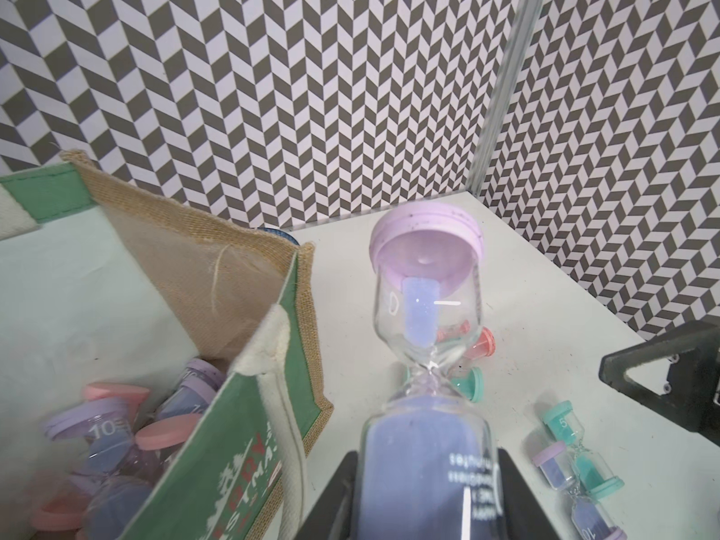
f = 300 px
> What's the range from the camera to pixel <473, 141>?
75.7 centimetres from the camera.
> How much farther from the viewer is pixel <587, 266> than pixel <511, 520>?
Roughly 53.8 centimetres.
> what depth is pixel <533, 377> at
41.1 centimetres or so.
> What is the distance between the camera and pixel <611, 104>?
Around 49.7 centimetres.
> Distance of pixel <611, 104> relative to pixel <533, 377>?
About 48.2 centimetres.
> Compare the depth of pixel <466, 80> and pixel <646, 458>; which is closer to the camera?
It's pixel <646, 458>.
